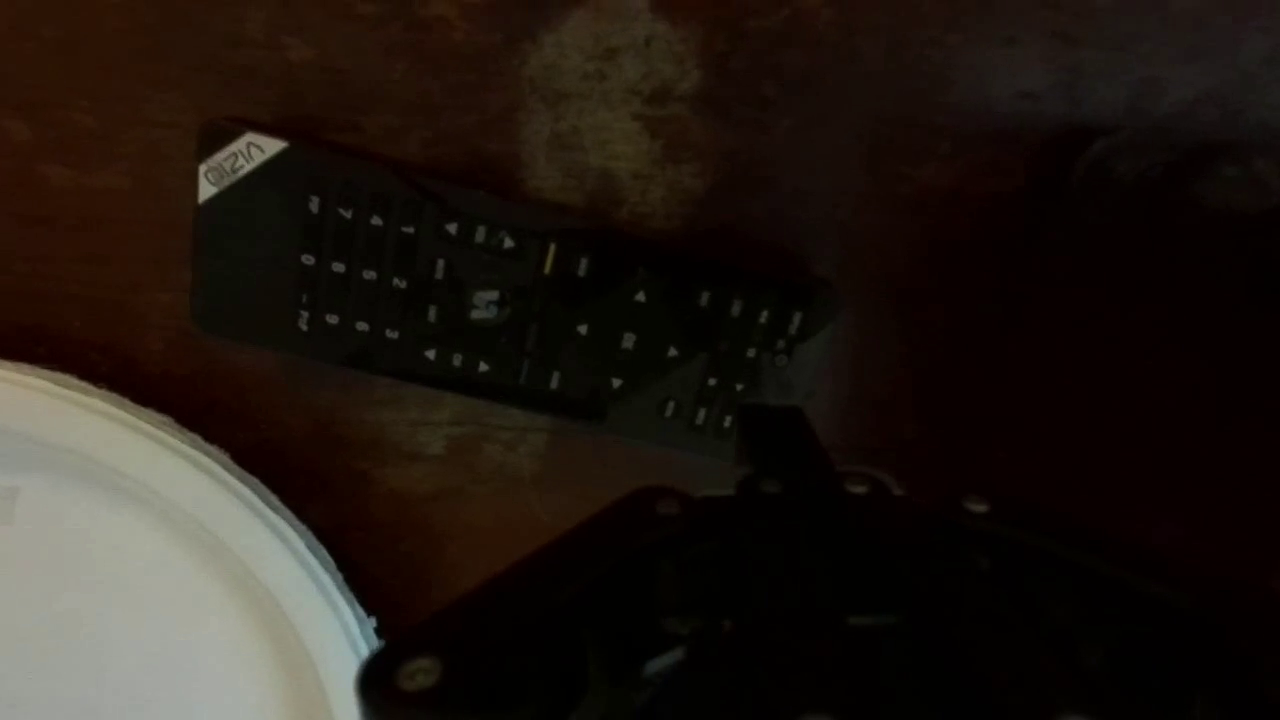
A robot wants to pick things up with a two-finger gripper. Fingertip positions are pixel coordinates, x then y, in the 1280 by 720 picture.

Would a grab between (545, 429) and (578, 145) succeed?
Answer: Yes

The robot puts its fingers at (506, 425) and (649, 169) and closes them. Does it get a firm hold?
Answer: Yes

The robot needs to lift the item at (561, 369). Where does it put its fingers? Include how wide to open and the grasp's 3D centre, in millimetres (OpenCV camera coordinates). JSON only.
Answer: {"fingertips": [[500, 409], [562, 154]], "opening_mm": 79, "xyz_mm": [-32, -21, 209]}

